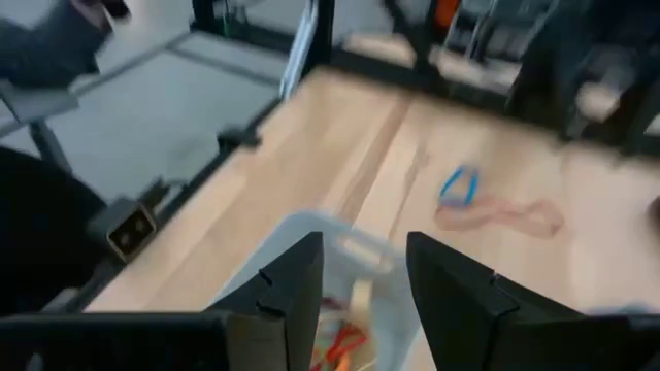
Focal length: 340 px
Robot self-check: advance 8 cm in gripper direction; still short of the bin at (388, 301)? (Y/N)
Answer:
Y
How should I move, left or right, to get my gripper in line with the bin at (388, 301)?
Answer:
Confirmed: right.
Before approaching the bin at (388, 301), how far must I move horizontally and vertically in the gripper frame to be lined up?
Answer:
It's 4.1 cm to the right and 15.0 cm down.
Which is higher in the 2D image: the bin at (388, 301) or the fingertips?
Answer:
In the 2D image, the fingertips appear higher than the bin at (388, 301).
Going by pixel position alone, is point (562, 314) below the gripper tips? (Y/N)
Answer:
Y.
